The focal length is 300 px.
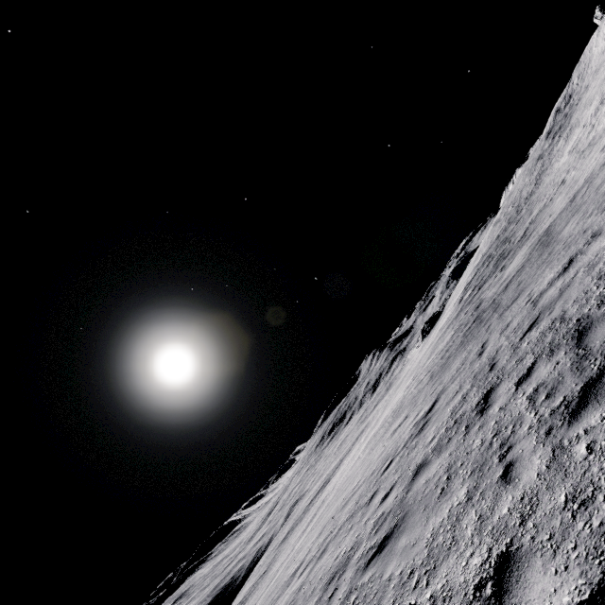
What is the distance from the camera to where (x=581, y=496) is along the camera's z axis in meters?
2.65

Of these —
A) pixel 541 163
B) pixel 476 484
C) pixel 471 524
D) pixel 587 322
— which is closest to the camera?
pixel 471 524

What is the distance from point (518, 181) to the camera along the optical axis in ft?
191

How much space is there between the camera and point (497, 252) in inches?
1195

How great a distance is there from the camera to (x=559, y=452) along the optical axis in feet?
10.8

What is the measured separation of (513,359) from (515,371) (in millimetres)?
684

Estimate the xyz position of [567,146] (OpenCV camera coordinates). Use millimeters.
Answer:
(31200, -18409, 35594)

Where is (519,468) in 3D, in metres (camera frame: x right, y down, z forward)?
(2.63, 2.01, 3.66)

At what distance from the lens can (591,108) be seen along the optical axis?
34812 millimetres

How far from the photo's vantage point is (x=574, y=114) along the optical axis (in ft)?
143

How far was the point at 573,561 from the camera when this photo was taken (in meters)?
2.31

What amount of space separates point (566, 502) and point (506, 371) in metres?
4.10

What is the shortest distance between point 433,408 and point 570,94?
7785 cm

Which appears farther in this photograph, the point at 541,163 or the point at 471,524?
the point at 541,163

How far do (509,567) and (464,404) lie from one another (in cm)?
479

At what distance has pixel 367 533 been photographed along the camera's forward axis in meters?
6.31

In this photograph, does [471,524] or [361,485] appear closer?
[471,524]

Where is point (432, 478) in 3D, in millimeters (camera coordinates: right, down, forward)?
(2395, 3249, 5574)

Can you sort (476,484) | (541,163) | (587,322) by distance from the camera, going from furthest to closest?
(541,163) > (587,322) > (476,484)

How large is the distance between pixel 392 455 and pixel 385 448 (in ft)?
6.60

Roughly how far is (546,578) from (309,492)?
223 ft

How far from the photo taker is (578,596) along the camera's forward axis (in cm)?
210

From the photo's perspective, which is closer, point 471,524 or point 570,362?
point 471,524
